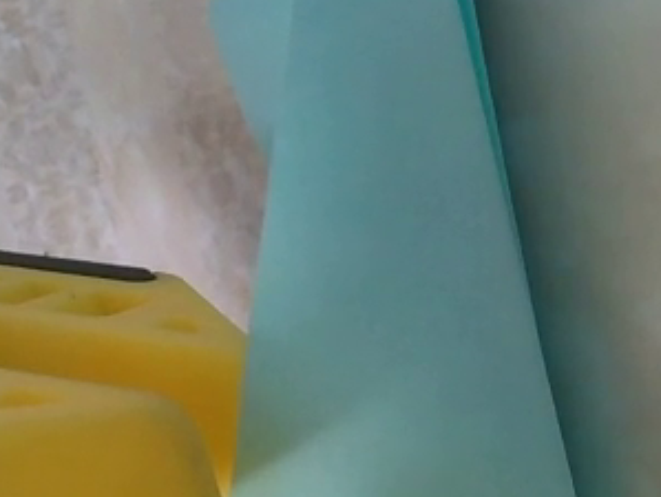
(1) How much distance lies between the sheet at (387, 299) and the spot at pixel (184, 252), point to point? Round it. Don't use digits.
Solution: thirteen centimetres
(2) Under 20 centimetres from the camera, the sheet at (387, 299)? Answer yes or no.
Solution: yes
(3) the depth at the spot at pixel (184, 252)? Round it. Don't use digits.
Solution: twenty-two centimetres
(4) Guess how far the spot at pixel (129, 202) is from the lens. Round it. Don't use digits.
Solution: twenty-five centimetres
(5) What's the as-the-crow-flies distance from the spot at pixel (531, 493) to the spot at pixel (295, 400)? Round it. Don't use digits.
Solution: three centimetres
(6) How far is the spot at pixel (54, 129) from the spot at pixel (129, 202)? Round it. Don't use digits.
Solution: eight centimetres
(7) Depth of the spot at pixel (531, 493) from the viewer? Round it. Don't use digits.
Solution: nine centimetres
